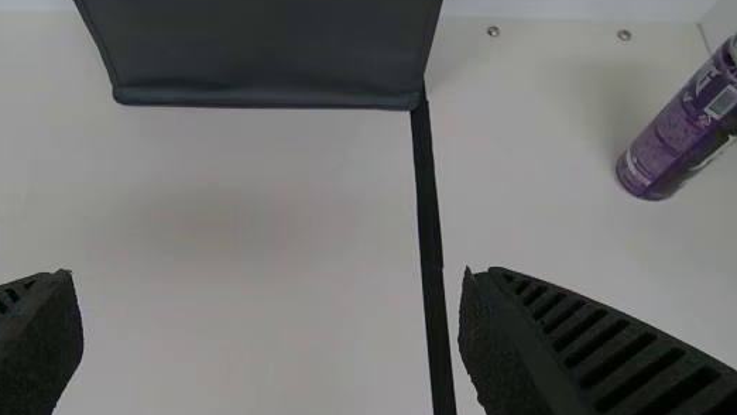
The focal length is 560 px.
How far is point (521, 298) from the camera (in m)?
0.100
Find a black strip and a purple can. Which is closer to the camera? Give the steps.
Black strip: pixel (424, 157), depth ≈ 52.1 cm
Purple can: pixel (715, 109), depth ≈ 39.7 cm
Comparison: 39.7 < 52.1
Answer: purple can
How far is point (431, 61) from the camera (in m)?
0.571
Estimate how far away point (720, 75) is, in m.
0.383
